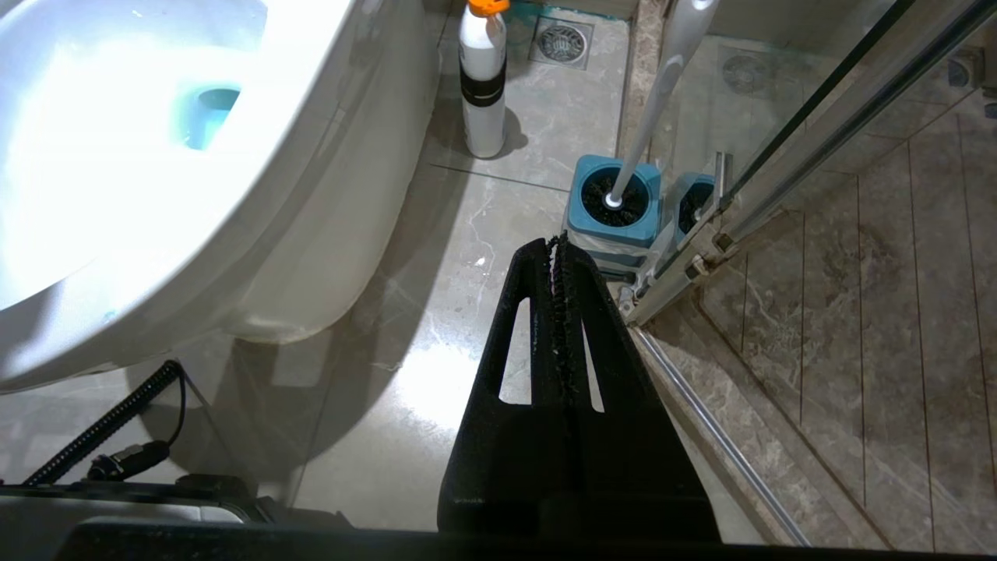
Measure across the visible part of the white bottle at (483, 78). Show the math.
Physical span ≈ 5.6 cm
Edge pixels: (460, 78), (505, 79)
Span in pixels = sqrt((505 - 460)^2 + (79 - 78)^2) = 45 px
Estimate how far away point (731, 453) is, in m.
0.608
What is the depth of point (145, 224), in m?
0.299
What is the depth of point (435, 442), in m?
0.662
